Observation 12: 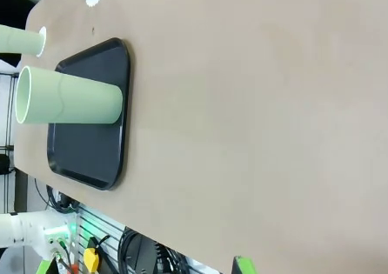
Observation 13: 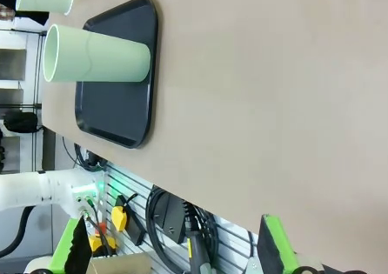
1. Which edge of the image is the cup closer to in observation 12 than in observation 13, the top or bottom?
bottom
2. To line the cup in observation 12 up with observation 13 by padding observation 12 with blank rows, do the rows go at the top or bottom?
bottom
